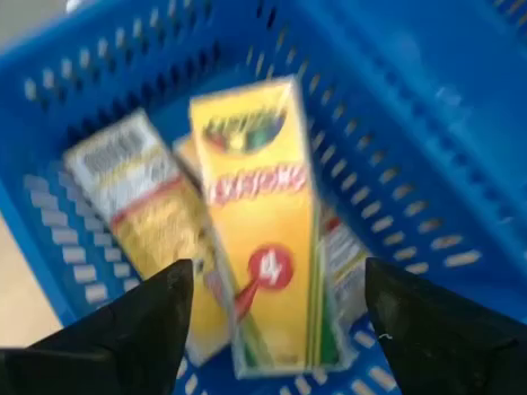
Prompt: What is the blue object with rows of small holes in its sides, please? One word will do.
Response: Basket

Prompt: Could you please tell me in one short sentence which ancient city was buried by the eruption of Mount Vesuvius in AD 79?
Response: The Roman city of Pompeii was buried by that eruption.

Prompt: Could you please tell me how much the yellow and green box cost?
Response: I'm sorry, but I can't tell its price from a photo.

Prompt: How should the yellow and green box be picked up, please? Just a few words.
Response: Gently by its sides, without crushing it.

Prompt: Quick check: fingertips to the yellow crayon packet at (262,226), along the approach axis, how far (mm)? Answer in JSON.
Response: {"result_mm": 14}

